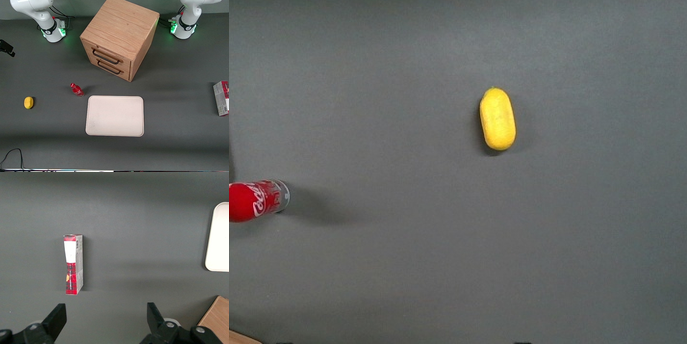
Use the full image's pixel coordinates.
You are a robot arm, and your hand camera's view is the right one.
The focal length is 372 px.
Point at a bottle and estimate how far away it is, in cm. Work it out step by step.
Position in the image: (240, 201)
Edge pixels: (237, 182), (240, 222)
Span in the image = √((240 − 237)² + (222 − 182)²) = 40 px
True span ≈ 5.2 cm
Distance from the camera = focal length × true span / span in the image = 372 × 5.2 / 40 = 48.4 cm
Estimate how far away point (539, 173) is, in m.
0.572
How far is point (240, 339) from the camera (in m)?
0.602
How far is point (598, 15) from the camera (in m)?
0.536
